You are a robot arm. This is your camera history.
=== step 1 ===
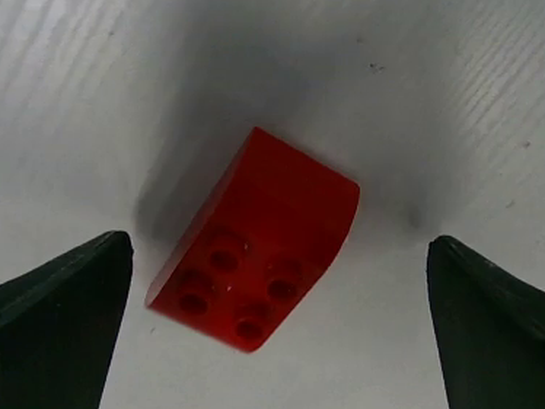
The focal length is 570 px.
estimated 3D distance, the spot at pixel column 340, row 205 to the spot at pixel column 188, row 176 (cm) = 4.1
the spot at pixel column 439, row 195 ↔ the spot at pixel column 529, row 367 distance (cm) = 7.1
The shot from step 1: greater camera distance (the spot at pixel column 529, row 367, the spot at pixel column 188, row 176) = spot at pixel column 188, row 176
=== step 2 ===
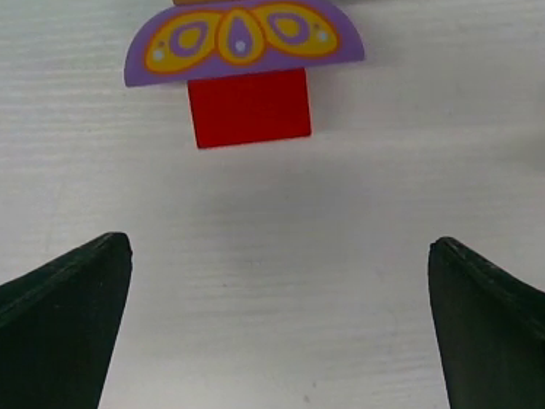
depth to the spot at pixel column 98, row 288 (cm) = 12.9
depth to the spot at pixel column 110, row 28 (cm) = 17.1
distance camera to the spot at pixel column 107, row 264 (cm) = 13.4
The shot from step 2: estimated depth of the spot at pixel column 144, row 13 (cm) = 16.9
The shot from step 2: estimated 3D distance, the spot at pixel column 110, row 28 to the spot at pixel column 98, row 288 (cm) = 8.4
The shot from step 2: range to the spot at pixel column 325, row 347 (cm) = 21.7
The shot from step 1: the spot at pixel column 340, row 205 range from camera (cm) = 14.3
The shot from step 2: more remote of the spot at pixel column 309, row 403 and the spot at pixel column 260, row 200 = spot at pixel column 309, row 403
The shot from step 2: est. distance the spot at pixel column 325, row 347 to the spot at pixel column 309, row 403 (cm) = 2.7
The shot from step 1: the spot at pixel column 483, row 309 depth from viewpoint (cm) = 10.4
